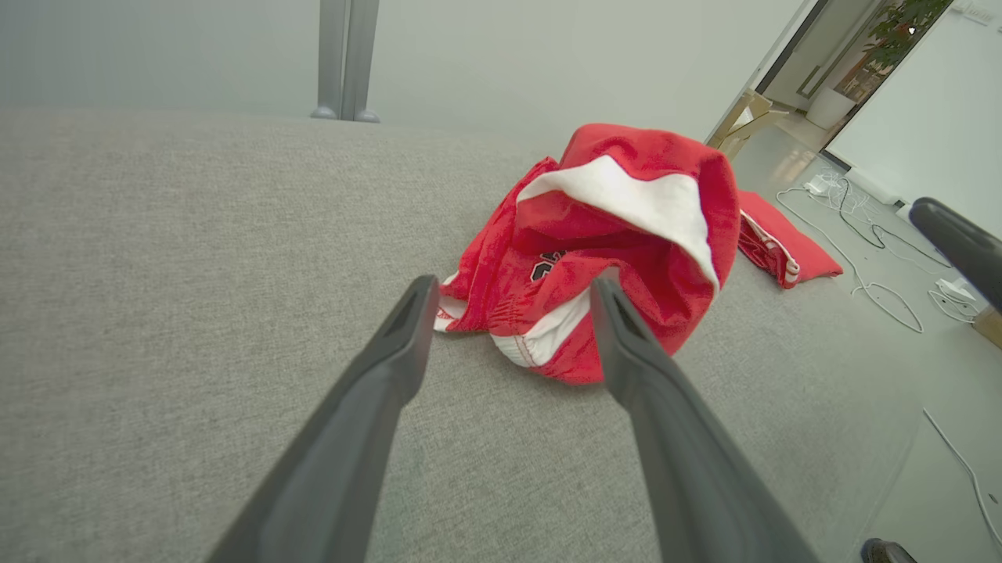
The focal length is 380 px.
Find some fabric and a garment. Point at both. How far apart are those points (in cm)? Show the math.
Fabric: at (777, 247), depth ≈ 39.4 cm
Garment: at (628, 208), depth ≈ 17.2 cm
Offset in the image plane ≈ 22.7 cm
Depth offset = 39.4 - 17.2 = 22.2 cm
Total distance = √(offset in the image plane² + depth offset²) = √(22.7² + 22.2²) = 31.8 cm
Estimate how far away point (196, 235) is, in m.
0.200
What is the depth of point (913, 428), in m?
0.331
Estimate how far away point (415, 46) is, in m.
0.602
